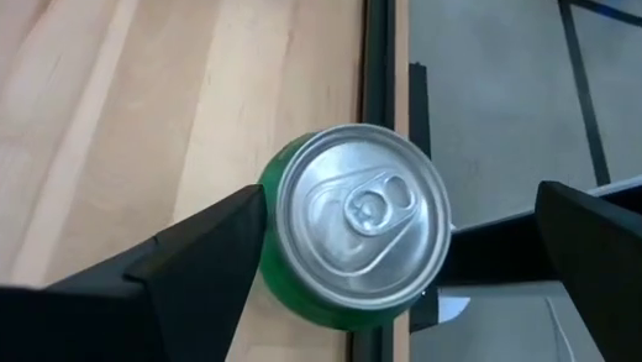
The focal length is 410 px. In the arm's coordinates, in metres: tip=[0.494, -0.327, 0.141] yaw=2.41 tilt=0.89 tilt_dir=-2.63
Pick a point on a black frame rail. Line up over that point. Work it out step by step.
Black frame rail: pixel (380, 53)
Spot straight below the gripper: (379, 221)
Gap right in the picture ≈ 0.045 m
Gap up in the picture ≈ 0.146 m
Picture right, in the arm's axes = (cos(yaw), sin(yaw)) = (cos(2.41), sin(2.41)) = (-0.744, 0.668)
Picture up, in the arm's axes = (-sin(yaw), cos(yaw)) = (-0.668, -0.744)
Move = gap right × picture right + gap up × picture up = 0.045 × (-0.744, 0.668) + 0.146 × (-0.668, -0.744) = (-0.131, -0.079) m
Target = tip + move = (0.494, -0.327) + (-0.131, -0.079) = (0.363, -0.406) m
Distance to move = √((-0.131)² + (-0.079)²) = 0.153 m
Lined up before moving (within 0.02 m)? 0.153 ≥ 0.02, so no
